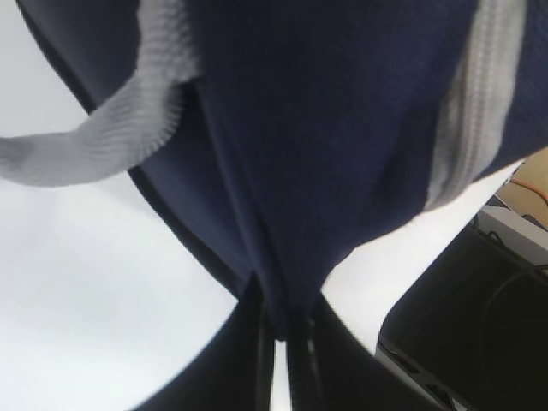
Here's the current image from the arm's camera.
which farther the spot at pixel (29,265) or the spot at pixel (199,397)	the spot at pixel (29,265)
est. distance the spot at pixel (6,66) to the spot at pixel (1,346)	0.160 metres
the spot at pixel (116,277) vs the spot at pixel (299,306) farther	the spot at pixel (116,277)
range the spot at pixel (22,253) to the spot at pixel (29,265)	0.008 metres
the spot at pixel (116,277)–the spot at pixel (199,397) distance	0.213 metres
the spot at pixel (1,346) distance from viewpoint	0.248 metres
